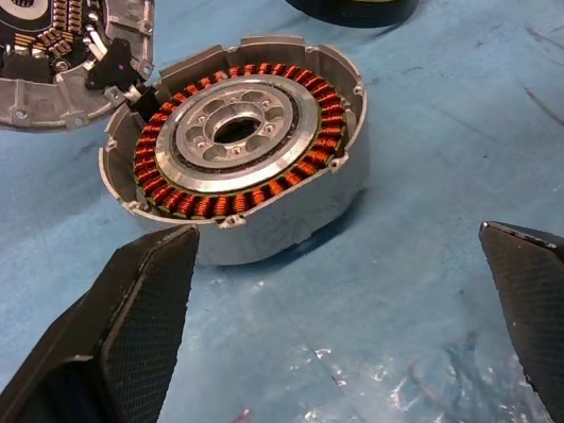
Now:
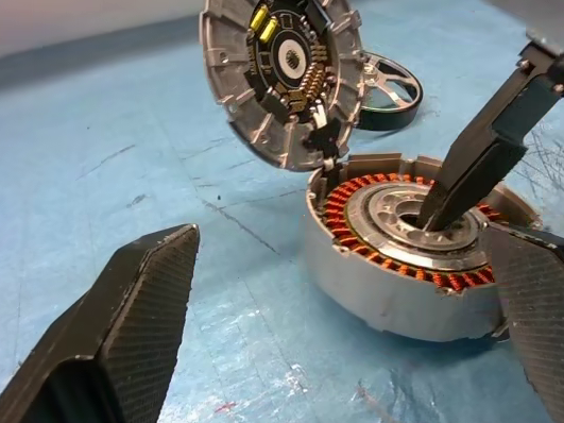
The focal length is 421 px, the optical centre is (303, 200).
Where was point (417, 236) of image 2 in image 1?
moved
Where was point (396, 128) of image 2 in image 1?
[397, 21]
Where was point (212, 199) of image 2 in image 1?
hidden
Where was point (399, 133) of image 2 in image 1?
[401, 28]
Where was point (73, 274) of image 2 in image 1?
[21, 260]
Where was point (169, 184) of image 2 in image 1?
hidden
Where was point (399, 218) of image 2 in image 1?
moved
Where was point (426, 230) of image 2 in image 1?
moved
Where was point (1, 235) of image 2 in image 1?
out of view
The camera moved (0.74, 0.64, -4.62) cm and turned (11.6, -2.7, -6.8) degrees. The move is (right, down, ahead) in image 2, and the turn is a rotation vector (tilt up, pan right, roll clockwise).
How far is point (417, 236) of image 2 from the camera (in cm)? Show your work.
Match in image 1: it moved, so can't triangulate
Depth by eye ≈ 16.4 cm
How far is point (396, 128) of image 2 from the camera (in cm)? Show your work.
Match in image 1: (397, 21)
Lens distortion: small
Without the rotation = (397, 21) rotated by (-11.6, 2.7, 6.8) degrees = (427, 126)
Shift in x = 427 - 396 = 31 px
Pixels from centre = 427 - 303 = 124 px
Depth = (focal length × move right - pixels from centre × move ahead) / shift = (421 × 0.74 - 124 × (-4.62)) / 31 = (311.54 - (-572.88)) / 31 = 884.42 / 31 = 28.5 cm
